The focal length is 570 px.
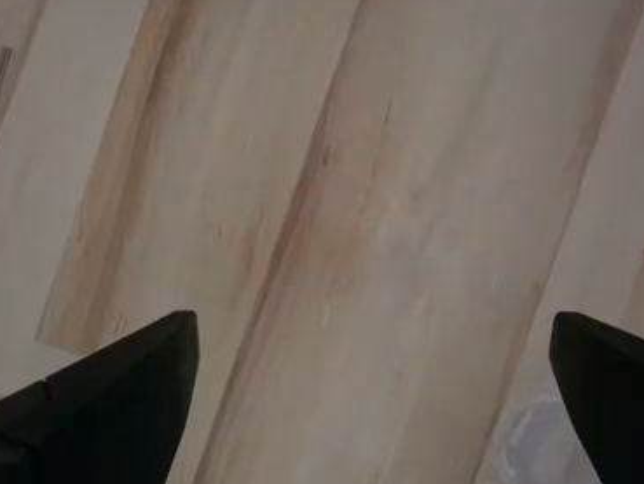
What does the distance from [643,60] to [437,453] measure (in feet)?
0.75

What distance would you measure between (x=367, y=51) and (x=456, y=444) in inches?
7.96

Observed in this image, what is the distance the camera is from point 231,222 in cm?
27.0

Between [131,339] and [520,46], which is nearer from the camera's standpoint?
[131,339]

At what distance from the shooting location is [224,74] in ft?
0.87

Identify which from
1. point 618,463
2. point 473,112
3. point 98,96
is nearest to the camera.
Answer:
point 618,463

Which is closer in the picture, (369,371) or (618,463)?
(618,463)

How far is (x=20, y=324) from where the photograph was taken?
261 millimetres

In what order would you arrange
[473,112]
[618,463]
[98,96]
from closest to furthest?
[618,463]
[98,96]
[473,112]

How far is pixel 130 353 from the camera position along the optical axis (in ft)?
0.27

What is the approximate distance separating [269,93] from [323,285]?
9.5 cm

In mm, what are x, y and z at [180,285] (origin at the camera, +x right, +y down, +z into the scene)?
(-67, 21, 269)

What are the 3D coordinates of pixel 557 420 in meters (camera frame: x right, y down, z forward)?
(0.124, 0.094, 0.294)

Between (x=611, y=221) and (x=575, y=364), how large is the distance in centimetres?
22.4

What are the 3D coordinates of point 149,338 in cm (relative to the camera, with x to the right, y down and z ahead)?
(-2.8, 1.5, 9.1)

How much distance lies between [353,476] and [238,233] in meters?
0.14

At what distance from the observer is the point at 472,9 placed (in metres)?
0.28

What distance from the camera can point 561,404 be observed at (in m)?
0.29

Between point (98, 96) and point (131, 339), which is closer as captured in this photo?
point (131, 339)

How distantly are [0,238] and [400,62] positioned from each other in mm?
205

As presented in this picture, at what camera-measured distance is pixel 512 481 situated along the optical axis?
0.29 m

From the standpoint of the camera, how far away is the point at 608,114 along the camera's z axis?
0.29 meters

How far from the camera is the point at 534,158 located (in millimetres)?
285
